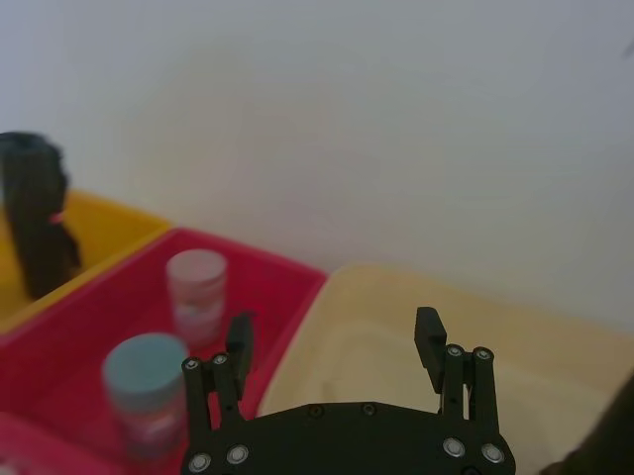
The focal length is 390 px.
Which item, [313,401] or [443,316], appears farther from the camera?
[443,316]

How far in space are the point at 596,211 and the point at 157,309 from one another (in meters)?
0.44

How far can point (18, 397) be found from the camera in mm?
280

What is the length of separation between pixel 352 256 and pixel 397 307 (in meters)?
0.10

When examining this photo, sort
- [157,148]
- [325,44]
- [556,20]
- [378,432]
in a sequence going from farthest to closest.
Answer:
[157,148] > [325,44] > [556,20] > [378,432]

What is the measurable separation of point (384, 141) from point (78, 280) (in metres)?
0.31

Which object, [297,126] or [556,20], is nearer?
[556,20]

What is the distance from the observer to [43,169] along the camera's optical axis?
1.090 feet

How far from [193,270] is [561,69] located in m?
0.36

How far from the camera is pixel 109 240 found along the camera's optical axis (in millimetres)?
461

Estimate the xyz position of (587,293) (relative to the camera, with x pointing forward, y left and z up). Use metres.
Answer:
(0.400, -0.279, -0.058)

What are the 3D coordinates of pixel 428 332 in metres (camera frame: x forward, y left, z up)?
(0.161, -0.045, -0.040)

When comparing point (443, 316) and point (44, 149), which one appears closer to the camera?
point (44, 149)

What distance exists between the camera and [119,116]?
0.51m

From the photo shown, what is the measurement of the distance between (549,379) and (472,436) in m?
0.37

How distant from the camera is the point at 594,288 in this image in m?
0.39

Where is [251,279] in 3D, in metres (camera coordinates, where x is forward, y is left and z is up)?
(0.409, 0.071, -0.044)

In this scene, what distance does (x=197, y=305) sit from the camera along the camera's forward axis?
0.34 meters

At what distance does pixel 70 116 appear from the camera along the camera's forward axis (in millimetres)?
538

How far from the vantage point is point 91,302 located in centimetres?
32.1

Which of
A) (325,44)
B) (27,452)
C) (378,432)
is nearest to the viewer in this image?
(378,432)

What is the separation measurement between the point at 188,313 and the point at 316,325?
0.11 m

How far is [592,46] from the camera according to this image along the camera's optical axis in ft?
1.01
